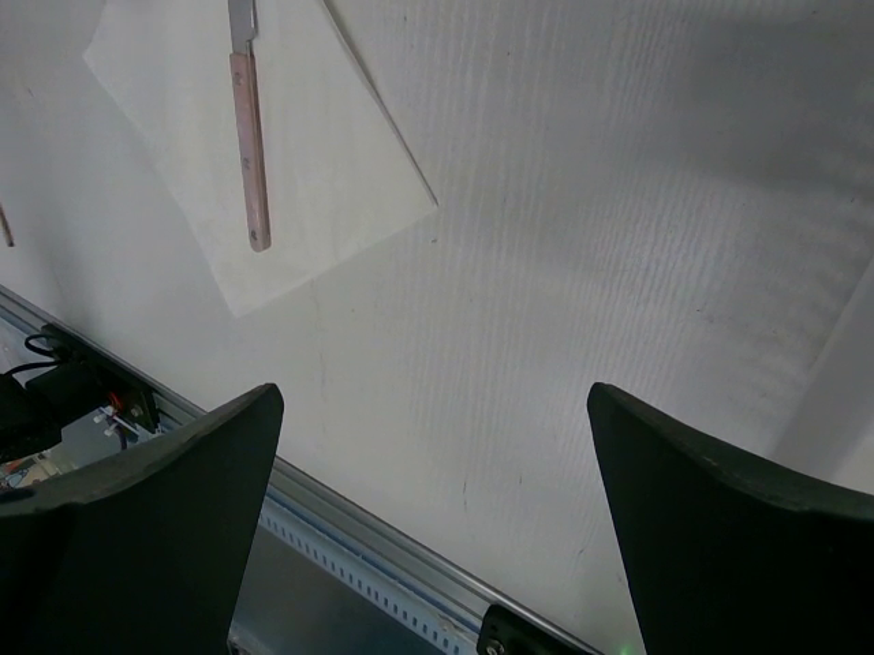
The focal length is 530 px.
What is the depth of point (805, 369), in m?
0.206
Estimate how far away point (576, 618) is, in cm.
36.0
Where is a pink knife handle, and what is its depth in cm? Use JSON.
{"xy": [243, 78], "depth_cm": 28.6}
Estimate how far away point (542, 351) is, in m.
0.270
